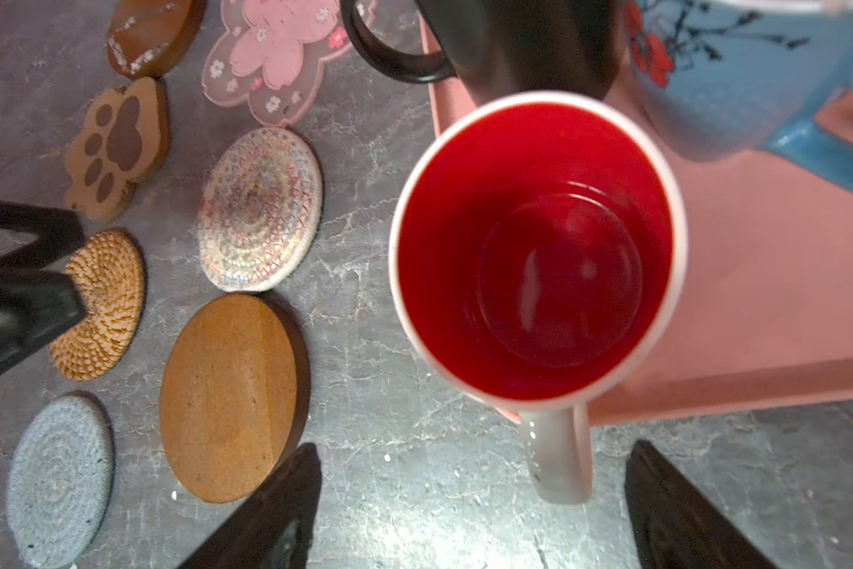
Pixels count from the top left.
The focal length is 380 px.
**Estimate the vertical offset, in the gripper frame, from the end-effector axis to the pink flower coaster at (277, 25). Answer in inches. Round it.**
The up/down offset of the pink flower coaster at (277, 25) from the tool axis, in the tool frame, is 4 inches up.

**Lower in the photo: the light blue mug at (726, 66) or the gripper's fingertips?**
In the photo, the gripper's fingertips appear lower than the light blue mug at (726, 66).

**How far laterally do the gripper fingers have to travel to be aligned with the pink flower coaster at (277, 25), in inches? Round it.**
Estimate: 5 inches to the left.

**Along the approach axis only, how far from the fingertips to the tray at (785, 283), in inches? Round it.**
3 inches from the fingertips.

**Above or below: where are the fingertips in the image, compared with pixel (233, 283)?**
In the image, the fingertips are below pixel (233, 283).

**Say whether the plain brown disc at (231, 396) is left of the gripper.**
yes

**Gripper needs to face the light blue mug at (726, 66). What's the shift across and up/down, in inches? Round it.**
Correction is 3 inches to the right and 3 inches up.

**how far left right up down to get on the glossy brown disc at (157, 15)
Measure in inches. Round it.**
Go 10 inches to the left and 4 inches up.

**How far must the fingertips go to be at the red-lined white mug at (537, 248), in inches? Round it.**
Approximately 4 inches.

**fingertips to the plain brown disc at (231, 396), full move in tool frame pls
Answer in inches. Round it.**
The TCP reaches the plain brown disc at (231, 396) after a tool-frame translation of 5 inches to the left, 3 inches down and 4 inches forward.

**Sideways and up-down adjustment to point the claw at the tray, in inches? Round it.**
Translate 5 inches to the right and 0 inches up.

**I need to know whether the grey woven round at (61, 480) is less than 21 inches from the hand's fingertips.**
yes

